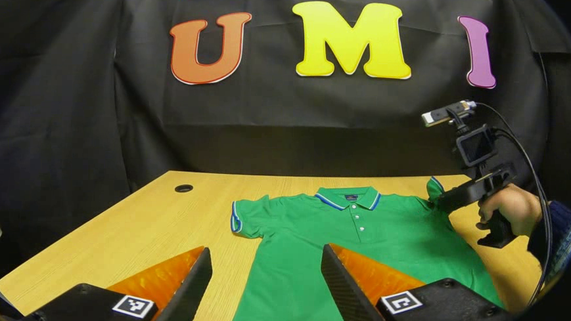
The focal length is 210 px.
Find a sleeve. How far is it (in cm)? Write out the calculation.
Position in the image: (253, 213)
Edges: (230, 216), (274, 216)
Apparent span = 274 − 230 = 44 px
Real span ≈ 9.0 cm
Depth = focal length × real span / apparent span = 210 × 9.0 / 44 = 43.0 cm
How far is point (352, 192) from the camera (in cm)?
50.7
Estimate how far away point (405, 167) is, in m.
0.588
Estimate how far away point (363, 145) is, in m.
0.587
